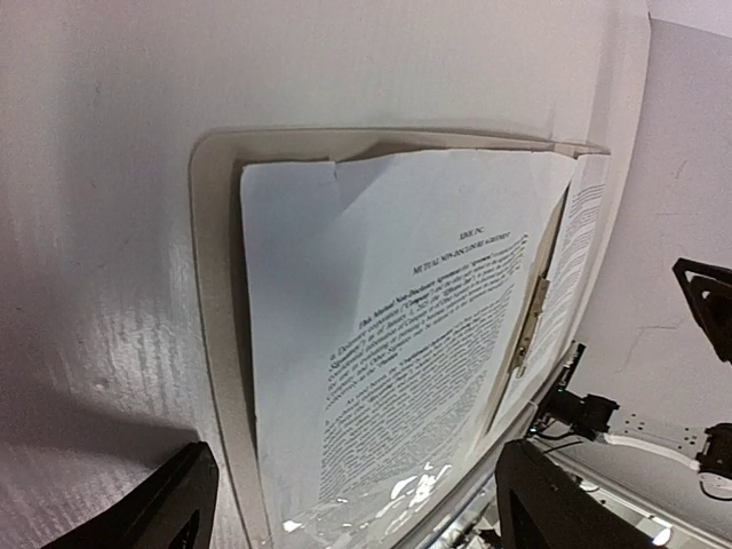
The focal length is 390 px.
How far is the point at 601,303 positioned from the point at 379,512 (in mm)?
732

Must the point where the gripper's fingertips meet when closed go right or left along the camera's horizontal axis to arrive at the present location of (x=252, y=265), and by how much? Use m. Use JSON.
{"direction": "left", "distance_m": 0.026}

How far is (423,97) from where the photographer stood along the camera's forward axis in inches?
4.77

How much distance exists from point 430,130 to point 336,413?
11.6 cm

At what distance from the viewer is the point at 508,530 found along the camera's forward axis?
3.31 inches

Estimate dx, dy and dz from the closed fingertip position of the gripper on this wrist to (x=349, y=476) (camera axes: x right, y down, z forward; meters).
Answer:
(-0.003, 0.059, 0.096)

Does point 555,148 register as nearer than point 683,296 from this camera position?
Yes

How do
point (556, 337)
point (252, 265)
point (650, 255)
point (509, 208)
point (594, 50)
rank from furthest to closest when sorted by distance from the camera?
point (650, 255)
point (556, 337)
point (594, 50)
point (509, 208)
point (252, 265)

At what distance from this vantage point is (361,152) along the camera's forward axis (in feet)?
0.36

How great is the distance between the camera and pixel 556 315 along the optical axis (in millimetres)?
464

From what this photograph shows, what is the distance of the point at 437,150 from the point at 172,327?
0.355 ft

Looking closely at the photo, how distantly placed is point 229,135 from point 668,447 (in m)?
0.73

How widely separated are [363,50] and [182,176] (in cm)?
5.9

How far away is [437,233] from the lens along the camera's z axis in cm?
15.9

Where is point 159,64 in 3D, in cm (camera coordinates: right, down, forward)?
(-3.8, -3.9, 6.1)

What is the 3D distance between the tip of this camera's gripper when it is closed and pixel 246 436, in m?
0.04

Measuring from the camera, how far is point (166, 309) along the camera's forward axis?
81mm

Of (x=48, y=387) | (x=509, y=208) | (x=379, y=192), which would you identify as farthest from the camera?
(x=509, y=208)

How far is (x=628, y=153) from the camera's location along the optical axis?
1.961 feet

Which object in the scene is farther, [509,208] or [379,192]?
[509,208]

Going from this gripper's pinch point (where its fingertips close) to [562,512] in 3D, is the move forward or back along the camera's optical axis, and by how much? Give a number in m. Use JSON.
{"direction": "back", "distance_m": 0.033}

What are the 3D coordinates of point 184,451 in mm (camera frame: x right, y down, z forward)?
(-44, 47, 85)

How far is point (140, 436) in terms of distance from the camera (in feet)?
0.28

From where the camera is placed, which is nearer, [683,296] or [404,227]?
[404,227]

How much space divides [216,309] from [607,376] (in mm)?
948

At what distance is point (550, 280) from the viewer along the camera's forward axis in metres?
0.37

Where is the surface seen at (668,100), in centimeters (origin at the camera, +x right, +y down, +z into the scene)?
(63.6, -34.4, 55.9)
